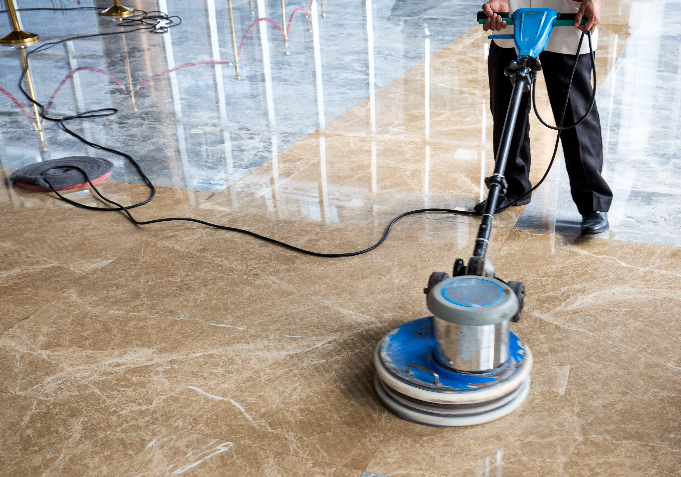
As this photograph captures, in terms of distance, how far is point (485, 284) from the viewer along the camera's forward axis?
1.37 m

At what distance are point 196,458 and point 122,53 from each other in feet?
14.4

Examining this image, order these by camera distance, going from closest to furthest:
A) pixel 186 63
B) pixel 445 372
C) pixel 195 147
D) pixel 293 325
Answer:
pixel 445 372 → pixel 293 325 → pixel 195 147 → pixel 186 63

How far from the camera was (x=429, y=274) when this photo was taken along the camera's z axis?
2.02m

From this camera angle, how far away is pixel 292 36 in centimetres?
538

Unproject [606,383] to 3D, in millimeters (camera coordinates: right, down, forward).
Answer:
(606, 331, 1521)

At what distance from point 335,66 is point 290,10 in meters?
2.23

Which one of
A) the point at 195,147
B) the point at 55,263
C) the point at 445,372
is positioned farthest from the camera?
the point at 195,147

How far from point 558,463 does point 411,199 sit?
1.38 m

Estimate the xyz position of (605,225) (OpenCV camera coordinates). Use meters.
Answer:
(0.88, -0.04, 2.22)

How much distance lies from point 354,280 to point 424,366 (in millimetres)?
624

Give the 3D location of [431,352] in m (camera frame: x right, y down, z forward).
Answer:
(0.20, 0.25, 1.46)

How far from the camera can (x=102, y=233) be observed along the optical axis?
93.9 inches

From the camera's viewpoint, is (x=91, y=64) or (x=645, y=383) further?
(x=91, y=64)

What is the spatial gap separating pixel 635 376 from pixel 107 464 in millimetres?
1180

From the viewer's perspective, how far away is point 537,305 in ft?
6.02

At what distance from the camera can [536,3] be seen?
2.08 m

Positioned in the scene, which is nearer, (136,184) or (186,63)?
(136,184)

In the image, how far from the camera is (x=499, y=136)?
234 centimetres

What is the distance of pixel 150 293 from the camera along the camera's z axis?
199cm

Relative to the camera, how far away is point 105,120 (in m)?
3.60

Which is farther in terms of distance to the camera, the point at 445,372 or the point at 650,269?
the point at 650,269

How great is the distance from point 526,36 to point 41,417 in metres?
1.49
